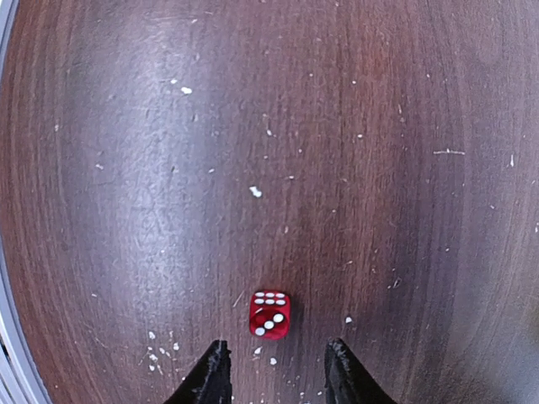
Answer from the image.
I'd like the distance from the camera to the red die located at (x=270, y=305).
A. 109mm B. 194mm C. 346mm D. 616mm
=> A. 109mm
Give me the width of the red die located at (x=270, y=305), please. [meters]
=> 0.016m
